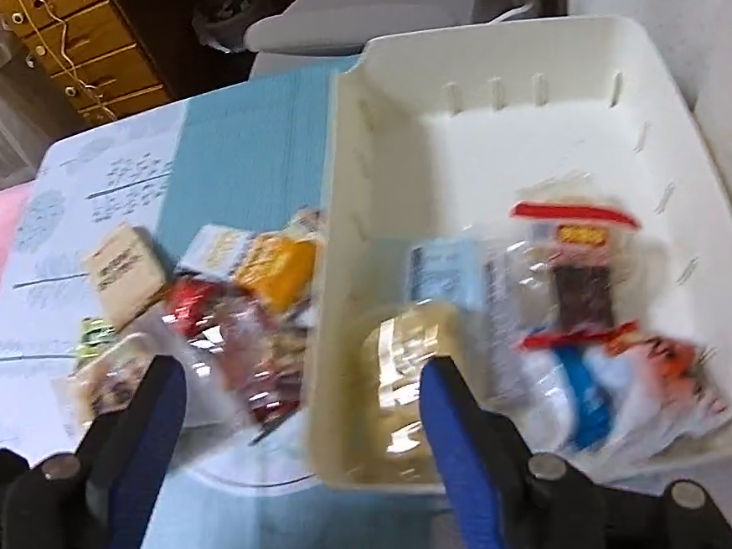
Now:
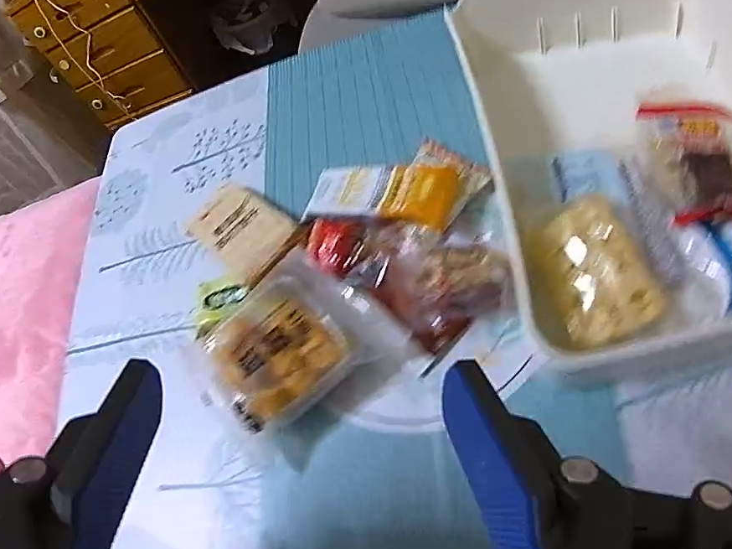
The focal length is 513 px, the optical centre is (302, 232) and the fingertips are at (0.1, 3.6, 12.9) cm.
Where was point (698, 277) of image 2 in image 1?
[541, 403]
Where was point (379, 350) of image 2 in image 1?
[208, 417]
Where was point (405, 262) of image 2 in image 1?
[242, 338]
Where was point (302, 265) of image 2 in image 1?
[161, 321]
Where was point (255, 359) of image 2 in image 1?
[103, 405]
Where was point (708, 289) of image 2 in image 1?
[548, 418]
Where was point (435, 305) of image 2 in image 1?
[264, 384]
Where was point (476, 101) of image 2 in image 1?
[330, 182]
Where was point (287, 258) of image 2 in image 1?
[149, 312]
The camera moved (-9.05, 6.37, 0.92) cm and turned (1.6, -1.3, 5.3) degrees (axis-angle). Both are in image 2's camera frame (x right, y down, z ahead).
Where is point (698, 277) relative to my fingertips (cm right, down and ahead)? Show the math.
Same point in image 1: (541, 403)
Lens distortion: too large to triangulate
Depth by eye ≈ 24.5 cm
Right of the camera ≈ 24.3 cm
Down from the camera ≈ 2.8 cm
Offset = (right, down, depth) − fingertips = (24.3, 2.8, 24.5) − (0.1, 3.6, 12.9) = (24.2, -0.8, 11.6) cm
Between the fingers? no
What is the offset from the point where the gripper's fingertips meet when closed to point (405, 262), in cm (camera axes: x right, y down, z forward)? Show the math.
Same point in image 1: (242, 338)
Lens distortion: small
Corrected for the turn = (242, 338) rotated by (-1.6, 1.3, -5.3) degrees = (264, 357)
Parallax in x = 264 − 405 = -141 px
Pixels from centre = 264 − 302 = -38 px
Depth = (focal length × move right − pixels from centre × move ahead) ÷ parallax = (513 × (-9.05) − (-38) × 0.92) ÷ (-141) = (-4642.65 − (-34.96)) ÷ (-141) = -4607.69 ÷ (-141) = 32.7 cm
Right of the camera ≈ 6.7 cm
Down from the camera ≈ 1.9 cm
Offset = (right, down, depth) − fingertips = (6.7, 1.9, 32.7) − (0.1, 3.6, 12.9) = (6.6, -1.7, 19.8) cm
Between the fingers? no
